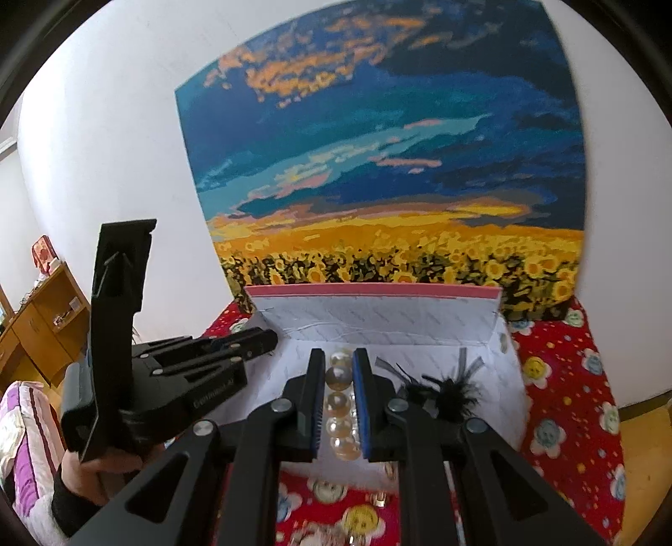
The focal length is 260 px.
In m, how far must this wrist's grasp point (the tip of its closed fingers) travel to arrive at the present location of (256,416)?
0.07

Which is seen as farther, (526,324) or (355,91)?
(526,324)

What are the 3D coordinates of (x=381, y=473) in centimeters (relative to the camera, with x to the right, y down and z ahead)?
(3.7, 15.2, 17.3)

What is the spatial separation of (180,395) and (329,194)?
0.24 metres

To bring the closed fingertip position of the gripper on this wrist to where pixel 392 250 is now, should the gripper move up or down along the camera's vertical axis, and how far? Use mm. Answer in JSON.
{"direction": "up", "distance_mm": 82}

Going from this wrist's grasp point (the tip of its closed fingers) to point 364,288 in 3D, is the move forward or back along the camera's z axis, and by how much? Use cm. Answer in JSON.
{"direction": "forward", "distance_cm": 11.8}

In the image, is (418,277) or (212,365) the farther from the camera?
(418,277)

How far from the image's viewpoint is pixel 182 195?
15.14 inches

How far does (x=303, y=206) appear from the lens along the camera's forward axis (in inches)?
11.29

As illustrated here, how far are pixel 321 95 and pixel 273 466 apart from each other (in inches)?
11.53

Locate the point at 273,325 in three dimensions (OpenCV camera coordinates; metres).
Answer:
(-0.085, 0.046, 0.338)

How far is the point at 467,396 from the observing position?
208 millimetres

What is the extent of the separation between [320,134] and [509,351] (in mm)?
280

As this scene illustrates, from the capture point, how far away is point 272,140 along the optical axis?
0.25 meters

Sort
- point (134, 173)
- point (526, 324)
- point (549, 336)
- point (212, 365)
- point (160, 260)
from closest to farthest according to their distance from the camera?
point (212, 365) → point (549, 336) → point (526, 324) → point (134, 173) → point (160, 260)

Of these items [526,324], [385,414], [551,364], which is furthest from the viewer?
[526,324]

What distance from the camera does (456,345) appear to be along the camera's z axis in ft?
0.85

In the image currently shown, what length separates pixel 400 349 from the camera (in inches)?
10.98

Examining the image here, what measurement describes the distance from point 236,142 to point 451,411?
38.1cm

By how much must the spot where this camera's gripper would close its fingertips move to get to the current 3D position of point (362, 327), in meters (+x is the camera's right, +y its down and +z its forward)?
(0.028, 0.005, 0.162)

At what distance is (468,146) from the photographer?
19.3 centimetres

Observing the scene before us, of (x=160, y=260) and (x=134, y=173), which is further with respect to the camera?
(x=160, y=260)

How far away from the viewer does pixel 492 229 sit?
225 millimetres

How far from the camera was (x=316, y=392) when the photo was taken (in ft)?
0.29

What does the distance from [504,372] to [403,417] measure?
18.3 cm

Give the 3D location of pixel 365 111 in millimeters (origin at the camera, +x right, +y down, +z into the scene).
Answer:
(29, -178, 208)

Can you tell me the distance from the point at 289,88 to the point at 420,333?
30.9 centimetres
